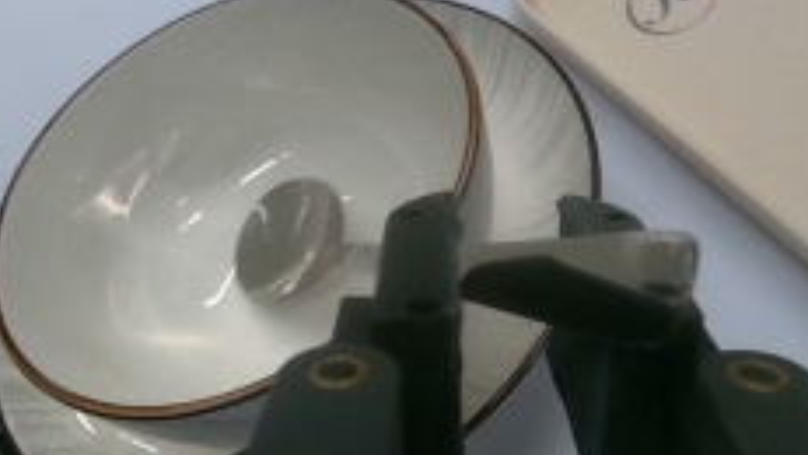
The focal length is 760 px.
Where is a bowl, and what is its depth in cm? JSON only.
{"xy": [309, 82], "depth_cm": 20.5}
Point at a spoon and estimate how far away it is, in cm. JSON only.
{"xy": [292, 232], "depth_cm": 20.6}
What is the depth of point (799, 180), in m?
0.21
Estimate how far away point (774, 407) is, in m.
0.07
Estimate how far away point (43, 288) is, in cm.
17.6
